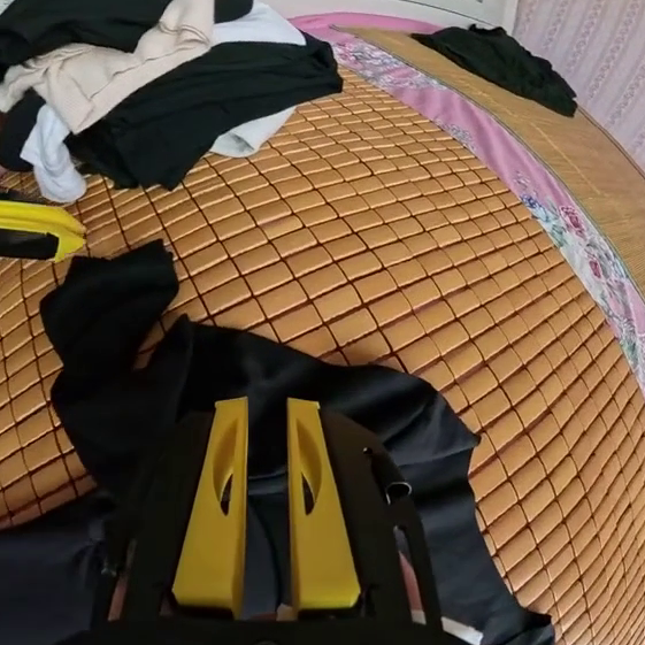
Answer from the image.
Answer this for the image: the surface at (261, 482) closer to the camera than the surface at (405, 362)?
yes
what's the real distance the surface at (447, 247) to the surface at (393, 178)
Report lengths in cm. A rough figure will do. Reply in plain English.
Looks like 9 cm.
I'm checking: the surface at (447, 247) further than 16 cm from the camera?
yes
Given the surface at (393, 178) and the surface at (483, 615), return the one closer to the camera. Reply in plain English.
I'd say the surface at (483, 615).
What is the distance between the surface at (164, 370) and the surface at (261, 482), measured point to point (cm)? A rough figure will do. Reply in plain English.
I get 10 cm.
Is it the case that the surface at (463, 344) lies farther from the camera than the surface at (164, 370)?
yes
